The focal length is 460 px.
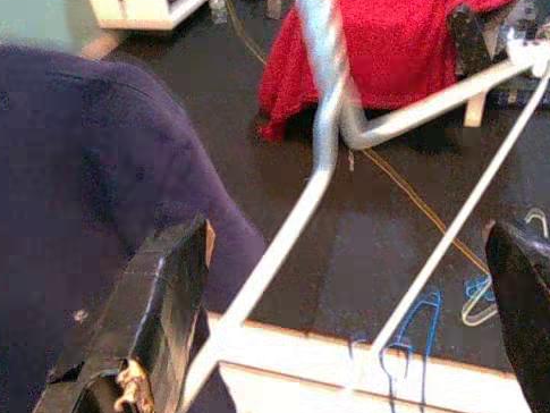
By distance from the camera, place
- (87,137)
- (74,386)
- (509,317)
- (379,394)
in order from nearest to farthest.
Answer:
(74,386), (509,317), (87,137), (379,394)

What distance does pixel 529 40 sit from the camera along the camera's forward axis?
1.428 m

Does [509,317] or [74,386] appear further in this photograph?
[509,317]

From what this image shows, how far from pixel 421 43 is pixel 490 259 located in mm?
1015

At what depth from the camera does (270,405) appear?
2.814 feet

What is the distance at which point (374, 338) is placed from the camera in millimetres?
905

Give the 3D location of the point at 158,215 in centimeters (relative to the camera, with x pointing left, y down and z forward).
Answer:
(7.6, 0.5, 30.8)

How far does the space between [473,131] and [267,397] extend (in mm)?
906

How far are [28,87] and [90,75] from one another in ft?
0.111

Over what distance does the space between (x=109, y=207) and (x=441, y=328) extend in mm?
770

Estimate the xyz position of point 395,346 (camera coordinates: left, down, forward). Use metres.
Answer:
(-0.231, 0.268, 0.890)

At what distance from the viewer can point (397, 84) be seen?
3.544ft

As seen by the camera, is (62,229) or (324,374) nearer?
(62,229)

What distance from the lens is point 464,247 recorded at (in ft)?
3.309

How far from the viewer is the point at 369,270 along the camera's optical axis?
3.301ft

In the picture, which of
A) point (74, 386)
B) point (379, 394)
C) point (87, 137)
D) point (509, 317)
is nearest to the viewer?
point (74, 386)

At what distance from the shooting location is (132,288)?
7.9 centimetres

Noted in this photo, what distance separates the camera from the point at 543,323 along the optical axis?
0.258ft

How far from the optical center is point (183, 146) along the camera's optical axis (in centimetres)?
29.2

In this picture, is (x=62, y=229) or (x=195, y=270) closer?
(x=195, y=270)

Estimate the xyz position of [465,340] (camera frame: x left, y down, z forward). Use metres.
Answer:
(-0.362, 0.255, 0.873)

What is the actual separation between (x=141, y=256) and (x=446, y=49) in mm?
1040

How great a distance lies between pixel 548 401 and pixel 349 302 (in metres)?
0.908
